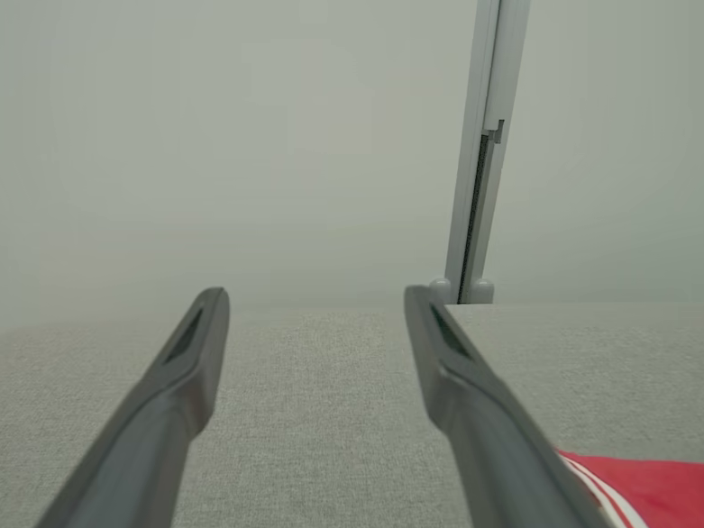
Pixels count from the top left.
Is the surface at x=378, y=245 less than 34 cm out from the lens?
no
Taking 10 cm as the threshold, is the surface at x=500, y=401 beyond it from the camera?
no
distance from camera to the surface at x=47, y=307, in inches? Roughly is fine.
That's 30 in.
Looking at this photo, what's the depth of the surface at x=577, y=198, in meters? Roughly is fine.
The surface at x=577, y=198 sits about 0.73 m away.
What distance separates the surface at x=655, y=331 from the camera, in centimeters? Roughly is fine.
41 cm or so.
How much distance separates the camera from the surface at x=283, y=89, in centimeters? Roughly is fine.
Looks like 64 cm.
